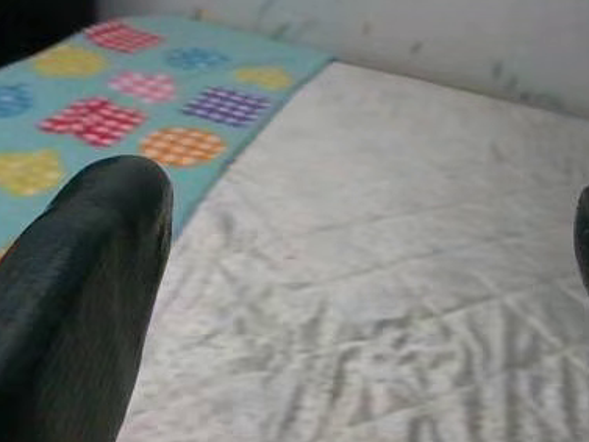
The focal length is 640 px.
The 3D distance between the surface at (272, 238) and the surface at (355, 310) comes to 15.1 centimeters.
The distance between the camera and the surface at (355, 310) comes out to 69.5 centimeters.
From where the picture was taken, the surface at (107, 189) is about 8.5 centimeters away.
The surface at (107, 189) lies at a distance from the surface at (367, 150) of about 95.0 centimeters.
